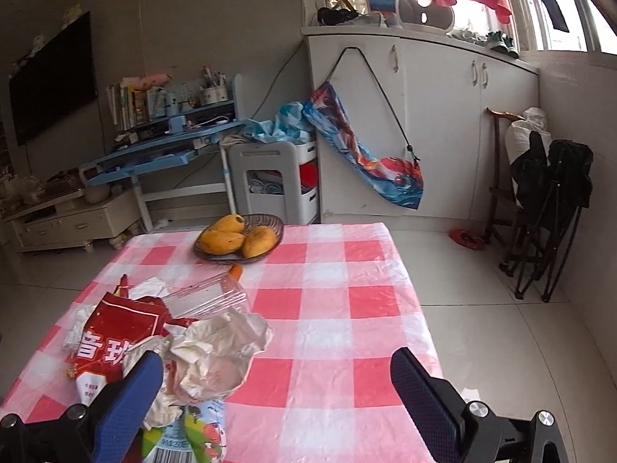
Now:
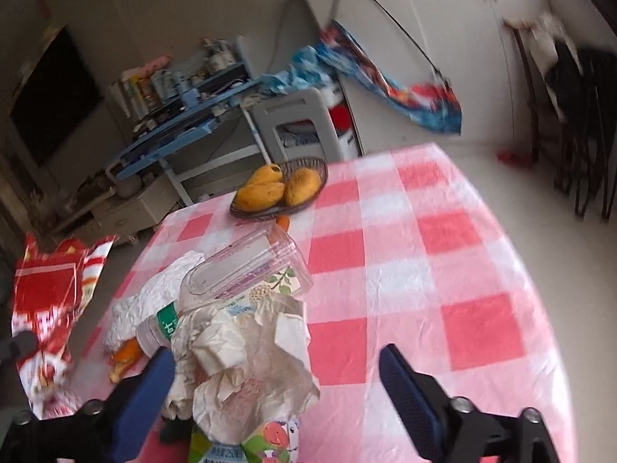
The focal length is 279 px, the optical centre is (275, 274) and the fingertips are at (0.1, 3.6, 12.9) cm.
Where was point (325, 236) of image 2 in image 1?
[270, 288]
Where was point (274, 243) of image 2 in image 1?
[227, 291]
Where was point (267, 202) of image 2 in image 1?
[227, 249]
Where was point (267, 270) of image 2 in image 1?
[220, 311]
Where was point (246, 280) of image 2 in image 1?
[203, 316]
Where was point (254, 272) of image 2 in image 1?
[210, 311]
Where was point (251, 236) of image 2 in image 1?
[210, 281]
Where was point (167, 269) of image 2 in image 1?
[133, 290]
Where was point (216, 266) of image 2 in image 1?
[177, 299]
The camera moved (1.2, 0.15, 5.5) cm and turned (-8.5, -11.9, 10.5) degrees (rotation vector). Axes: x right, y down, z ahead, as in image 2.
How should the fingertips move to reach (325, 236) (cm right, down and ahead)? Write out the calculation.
Match in image 1: (270, 288)
Lens distortion: small
With the camera's turn undone = (270, 288) rotated by (8.5, 11.9, -10.5) degrees = (327, 242)
Parallax in y = 242 − 236 = 6 px, too small to triangulate
Estimated depth ≈ 28.8 cm
Right of the camera ≈ 5.2 cm
Down from the camera ≈ -4.1 cm
Offset = (right, down, depth) − fingertips = (5.2, -4.1, 28.8) − (0.1, 3.6, 12.9) = (5.1, -7.7, 15.9) cm
If I closed now, would that point be between the fingertips? no
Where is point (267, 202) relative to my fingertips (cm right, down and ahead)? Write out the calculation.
Match in image 1: (227, 249)
Lens distortion: too large to triangulate
Estimated depth ≈ 35.9 cm
Right of the camera ≈ -1.0 cm
Down from the camera ≈ -9.5 cm
Offset = (right, down, depth) − fingertips = (-1.0, -9.5, 35.9) − (0.1, 3.6, 12.9) = (-1.1, -13.1, 23.0) cm
If I closed now, would that point be between the fingertips? no
